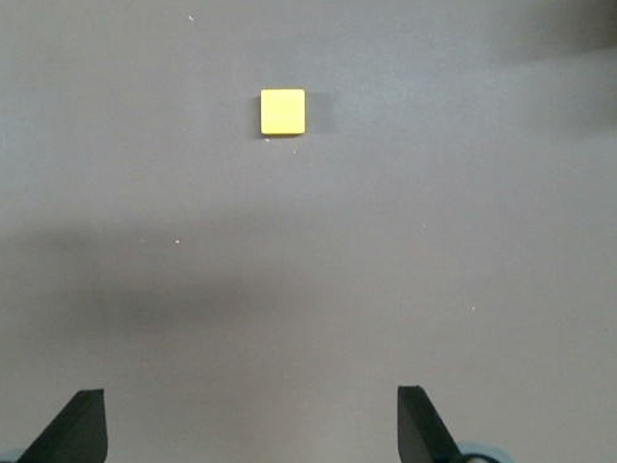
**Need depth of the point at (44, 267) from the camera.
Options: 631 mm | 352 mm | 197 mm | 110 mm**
631 mm

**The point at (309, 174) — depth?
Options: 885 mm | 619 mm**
619 mm

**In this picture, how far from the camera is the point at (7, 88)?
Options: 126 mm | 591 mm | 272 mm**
591 mm

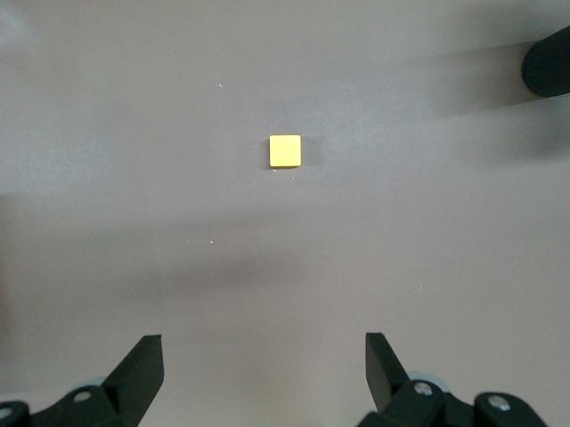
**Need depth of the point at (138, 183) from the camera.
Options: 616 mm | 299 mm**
616 mm

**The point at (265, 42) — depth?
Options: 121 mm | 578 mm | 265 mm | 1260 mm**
578 mm

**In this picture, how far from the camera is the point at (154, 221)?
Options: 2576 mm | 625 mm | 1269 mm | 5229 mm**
625 mm

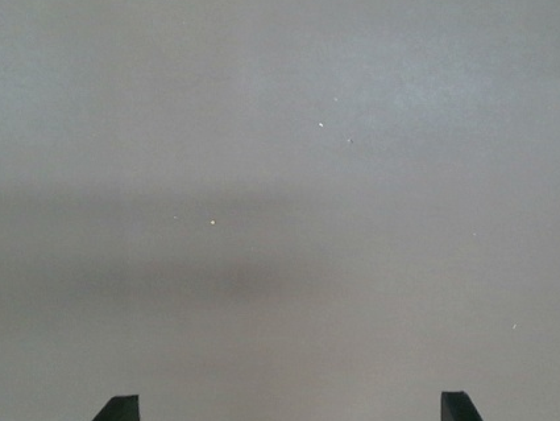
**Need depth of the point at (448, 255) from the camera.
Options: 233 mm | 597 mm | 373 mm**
597 mm

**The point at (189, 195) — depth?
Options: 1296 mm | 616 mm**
616 mm

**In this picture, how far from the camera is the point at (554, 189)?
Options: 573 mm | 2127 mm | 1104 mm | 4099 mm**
573 mm

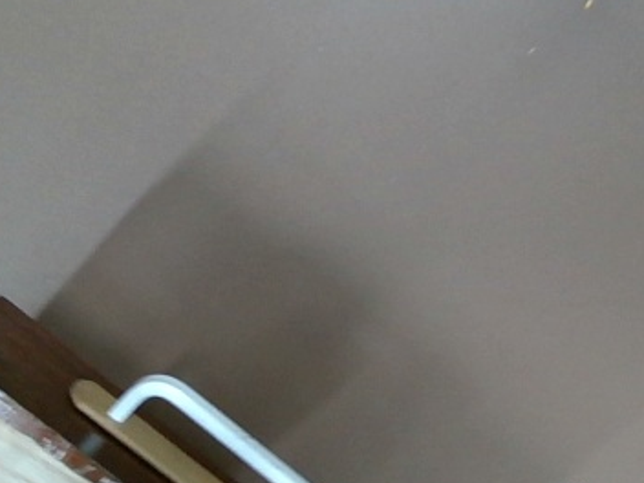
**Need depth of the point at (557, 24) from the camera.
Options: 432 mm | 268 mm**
432 mm

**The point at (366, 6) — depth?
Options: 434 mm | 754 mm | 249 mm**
434 mm

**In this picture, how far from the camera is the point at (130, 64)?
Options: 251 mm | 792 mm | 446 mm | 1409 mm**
446 mm

